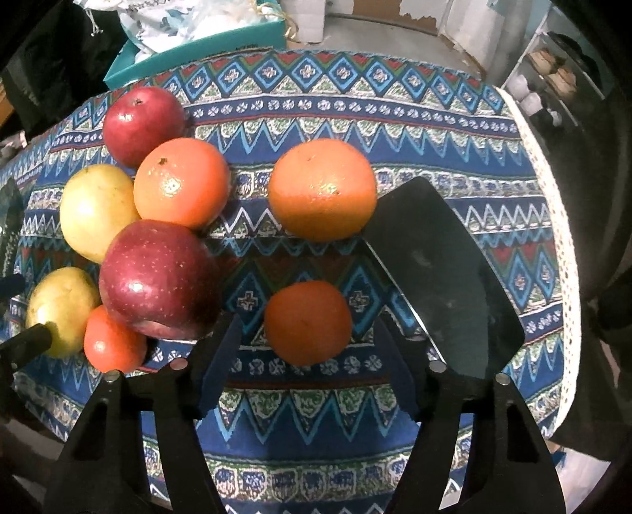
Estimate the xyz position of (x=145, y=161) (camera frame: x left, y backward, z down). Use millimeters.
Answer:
(102, -122, -60)

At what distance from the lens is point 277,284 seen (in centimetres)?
15.4

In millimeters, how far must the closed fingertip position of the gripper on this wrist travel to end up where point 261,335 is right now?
34

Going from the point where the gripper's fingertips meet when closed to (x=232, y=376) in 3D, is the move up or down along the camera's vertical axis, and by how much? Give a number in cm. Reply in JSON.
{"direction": "down", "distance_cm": 3.8}

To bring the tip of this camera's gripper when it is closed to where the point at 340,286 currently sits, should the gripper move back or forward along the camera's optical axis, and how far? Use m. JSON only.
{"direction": "forward", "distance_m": 0.025}

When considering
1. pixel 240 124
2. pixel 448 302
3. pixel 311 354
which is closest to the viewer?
pixel 311 354

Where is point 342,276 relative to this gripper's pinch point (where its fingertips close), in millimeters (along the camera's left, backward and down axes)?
(-23, -26, -24)

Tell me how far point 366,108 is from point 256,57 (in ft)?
0.41

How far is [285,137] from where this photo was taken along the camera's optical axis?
182mm

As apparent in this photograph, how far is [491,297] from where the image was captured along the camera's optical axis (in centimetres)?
13.6

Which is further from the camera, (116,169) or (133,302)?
(116,169)

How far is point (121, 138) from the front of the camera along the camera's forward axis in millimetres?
125

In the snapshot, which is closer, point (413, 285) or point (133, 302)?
point (133, 302)

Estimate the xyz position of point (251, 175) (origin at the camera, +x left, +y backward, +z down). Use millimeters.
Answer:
(42, -176, -61)

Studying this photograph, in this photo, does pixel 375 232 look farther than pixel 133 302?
Yes

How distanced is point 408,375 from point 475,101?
11.12 inches

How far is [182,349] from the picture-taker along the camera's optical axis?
5.42 inches

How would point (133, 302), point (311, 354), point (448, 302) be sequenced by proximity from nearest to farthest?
point (133, 302)
point (311, 354)
point (448, 302)

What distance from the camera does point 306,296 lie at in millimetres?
116

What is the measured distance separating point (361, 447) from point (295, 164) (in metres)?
0.17

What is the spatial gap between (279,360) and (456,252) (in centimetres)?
13.8

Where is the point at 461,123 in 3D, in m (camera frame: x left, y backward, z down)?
(-0.157, -0.181, -0.133)

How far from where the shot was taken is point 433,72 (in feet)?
0.60

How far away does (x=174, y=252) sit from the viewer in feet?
0.33

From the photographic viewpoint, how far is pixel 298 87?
0.18 m

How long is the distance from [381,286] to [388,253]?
0.02 meters

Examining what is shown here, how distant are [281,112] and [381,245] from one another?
0.14 metres
